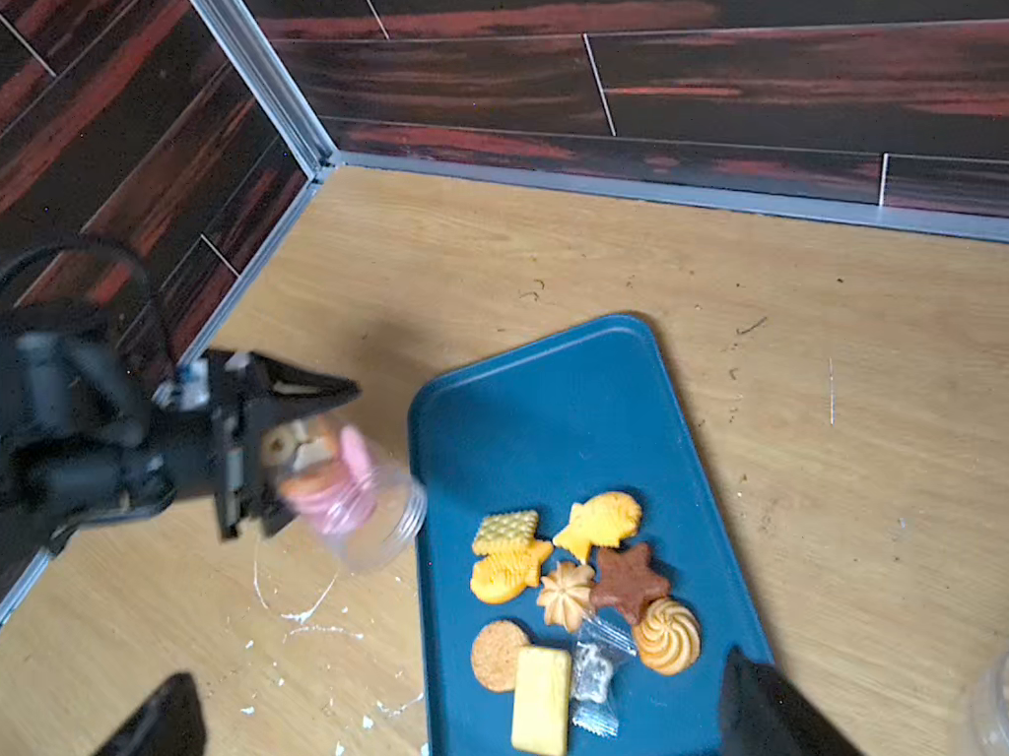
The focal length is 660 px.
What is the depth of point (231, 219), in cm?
86.5
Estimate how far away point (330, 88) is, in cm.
80.7
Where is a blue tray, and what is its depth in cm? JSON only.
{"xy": [551, 424], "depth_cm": 53.7}
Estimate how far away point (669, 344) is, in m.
0.539
